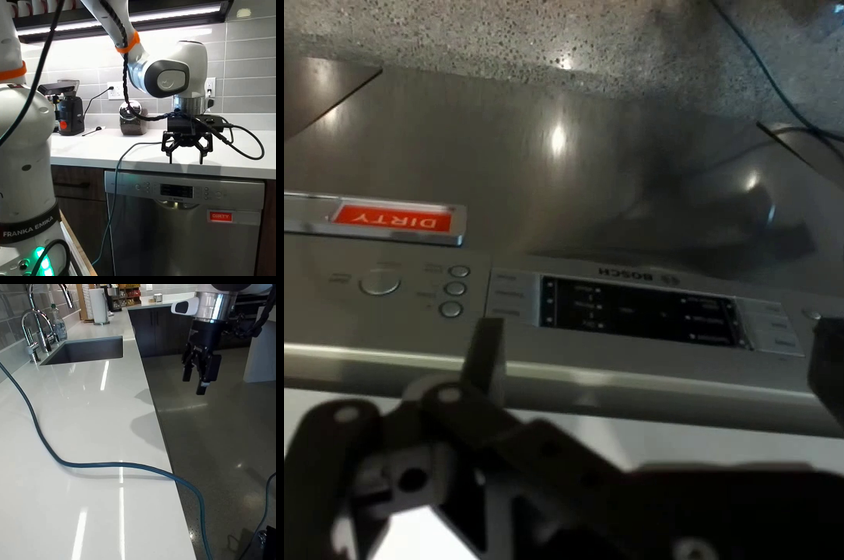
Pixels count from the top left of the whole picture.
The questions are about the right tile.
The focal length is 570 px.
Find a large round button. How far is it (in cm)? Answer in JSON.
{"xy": [379, 283], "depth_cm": 31.3}
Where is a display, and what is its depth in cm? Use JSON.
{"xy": [642, 312], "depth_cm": 32.4}
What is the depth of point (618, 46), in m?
0.945
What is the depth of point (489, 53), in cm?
95.1
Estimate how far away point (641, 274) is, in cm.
35.3
